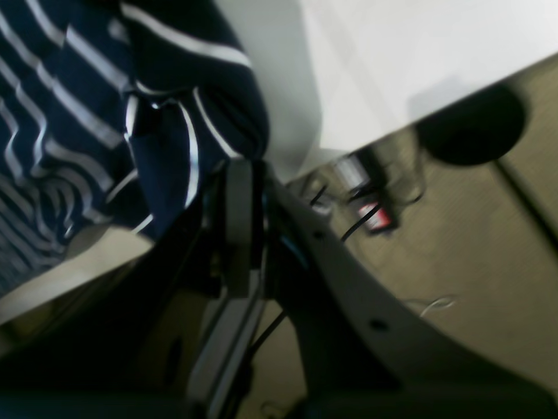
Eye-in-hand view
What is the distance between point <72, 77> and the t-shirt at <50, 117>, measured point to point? around 0.039 metres
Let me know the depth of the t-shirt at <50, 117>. around 0.189 metres
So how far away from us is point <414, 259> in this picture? around 1.004 metres
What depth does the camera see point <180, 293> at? around 0.066 metres
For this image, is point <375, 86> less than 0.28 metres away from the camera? yep
